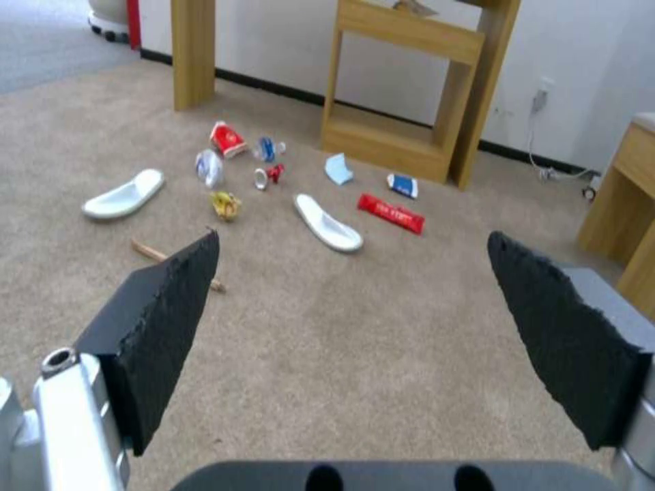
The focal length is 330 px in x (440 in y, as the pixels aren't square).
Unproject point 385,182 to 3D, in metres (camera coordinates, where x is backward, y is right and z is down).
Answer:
(-1.354, 0.241, -0.194)

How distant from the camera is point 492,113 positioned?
193.4 centimetres

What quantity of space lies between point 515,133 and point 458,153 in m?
0.760

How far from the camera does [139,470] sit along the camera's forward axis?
0.459m

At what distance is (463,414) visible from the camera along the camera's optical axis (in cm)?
62.5

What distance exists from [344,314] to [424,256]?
367 mm

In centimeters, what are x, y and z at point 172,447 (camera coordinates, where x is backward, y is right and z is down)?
(-48.6, -23.3, 23.0)

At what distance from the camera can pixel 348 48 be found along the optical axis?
1.902 m

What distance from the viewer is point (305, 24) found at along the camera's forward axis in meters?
1.881

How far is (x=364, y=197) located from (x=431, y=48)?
0.570 meters

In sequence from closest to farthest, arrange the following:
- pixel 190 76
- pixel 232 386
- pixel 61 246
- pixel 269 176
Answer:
1. pixel 232 386
2. pixel 61 246
3. pixel 269 176
4. pixel 190 76

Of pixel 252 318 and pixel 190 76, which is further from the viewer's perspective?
pixel 190 76

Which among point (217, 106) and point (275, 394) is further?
point (217, 106)

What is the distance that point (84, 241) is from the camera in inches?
30.28

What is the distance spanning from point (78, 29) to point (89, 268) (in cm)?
231.5

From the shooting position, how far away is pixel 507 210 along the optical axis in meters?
1.396

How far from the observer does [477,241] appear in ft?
3.717

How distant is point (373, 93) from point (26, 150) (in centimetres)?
162.2

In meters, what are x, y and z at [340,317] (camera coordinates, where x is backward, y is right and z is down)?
(-0.751, 0.028, 0.126)

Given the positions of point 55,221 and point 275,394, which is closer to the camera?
point 275,394

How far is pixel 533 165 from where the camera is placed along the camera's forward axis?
6.503 ft

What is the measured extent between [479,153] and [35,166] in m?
2.038

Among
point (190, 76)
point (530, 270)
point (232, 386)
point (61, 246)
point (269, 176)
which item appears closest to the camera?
point (530, 270)
